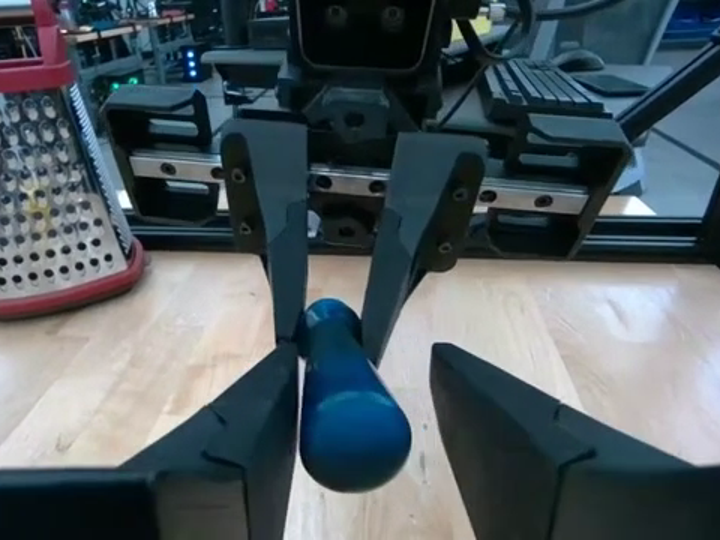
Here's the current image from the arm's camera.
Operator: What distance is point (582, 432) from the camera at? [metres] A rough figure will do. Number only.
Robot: 0.07
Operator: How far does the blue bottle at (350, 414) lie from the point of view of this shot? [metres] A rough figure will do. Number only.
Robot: 0.08
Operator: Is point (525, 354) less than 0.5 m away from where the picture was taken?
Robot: yes
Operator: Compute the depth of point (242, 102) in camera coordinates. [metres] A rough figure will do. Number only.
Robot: 1.05
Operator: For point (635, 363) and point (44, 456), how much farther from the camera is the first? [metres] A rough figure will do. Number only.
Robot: 0.08
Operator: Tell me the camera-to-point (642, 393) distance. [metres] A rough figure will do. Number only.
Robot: 0.34
